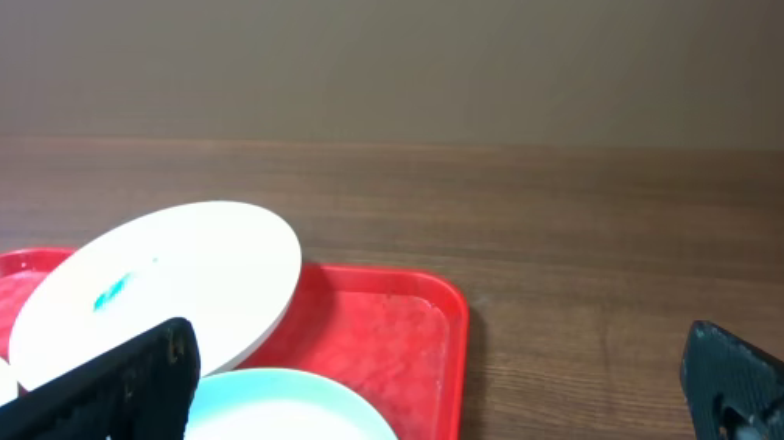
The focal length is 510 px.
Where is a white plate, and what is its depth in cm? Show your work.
Position in the image: (182, 286)
Endpoints: (27, 302), (297, 282)
Apparent span = sqrt((297 - 27)**2 + (302 - 282)**2) = 271 px
Actual span ~ 18.6 cm
Depth = focal length * actual span / apparent span = 510 * 18.6 / 271 = 35.0 cm
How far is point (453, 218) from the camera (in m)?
0.479
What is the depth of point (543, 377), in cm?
31.4
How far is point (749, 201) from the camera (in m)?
0.486
